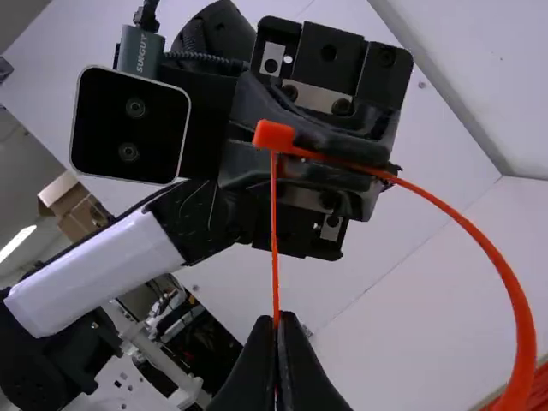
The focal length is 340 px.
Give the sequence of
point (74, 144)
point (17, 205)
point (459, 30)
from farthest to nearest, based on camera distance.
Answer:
point (17, 205), point (459, 30), point (74, 144)

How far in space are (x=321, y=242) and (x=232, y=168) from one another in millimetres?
64

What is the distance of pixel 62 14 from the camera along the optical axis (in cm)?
73.1

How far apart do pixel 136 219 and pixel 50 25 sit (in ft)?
2.434

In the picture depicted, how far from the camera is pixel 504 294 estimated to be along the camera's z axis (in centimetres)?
54.2

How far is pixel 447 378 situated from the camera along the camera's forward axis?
500mm

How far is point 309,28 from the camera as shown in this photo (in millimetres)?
138

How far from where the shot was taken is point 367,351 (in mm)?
670

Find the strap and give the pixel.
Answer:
(503, 267)

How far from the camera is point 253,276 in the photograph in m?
0.847

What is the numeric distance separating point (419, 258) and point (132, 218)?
70.6 centimetres

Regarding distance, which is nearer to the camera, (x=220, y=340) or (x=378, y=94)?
(x=378, y=94)

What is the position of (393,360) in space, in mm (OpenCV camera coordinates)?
(214, 272, 603)

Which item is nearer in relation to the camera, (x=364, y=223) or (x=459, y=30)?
(x=459, y=30)

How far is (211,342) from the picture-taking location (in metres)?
1.826

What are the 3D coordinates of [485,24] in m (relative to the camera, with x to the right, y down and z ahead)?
(0.365, -0.321, 0.577)

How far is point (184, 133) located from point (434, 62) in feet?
2.664

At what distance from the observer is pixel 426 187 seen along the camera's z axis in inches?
32.12
